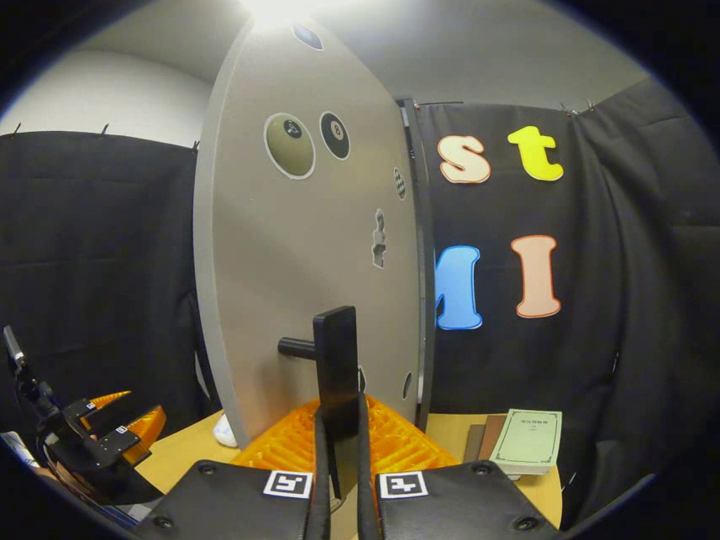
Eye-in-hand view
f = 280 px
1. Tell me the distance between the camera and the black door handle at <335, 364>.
11.3 cm
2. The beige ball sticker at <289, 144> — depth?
14.6 cm
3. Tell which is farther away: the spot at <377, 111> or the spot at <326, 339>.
the spot at <377, 111>
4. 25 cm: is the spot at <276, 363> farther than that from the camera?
no
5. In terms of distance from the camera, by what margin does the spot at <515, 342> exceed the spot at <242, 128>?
62.8 cm
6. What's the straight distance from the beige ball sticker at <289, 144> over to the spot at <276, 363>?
14.4 cm
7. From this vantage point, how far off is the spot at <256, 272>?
12.1 cm
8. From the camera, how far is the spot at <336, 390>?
11.1 cm
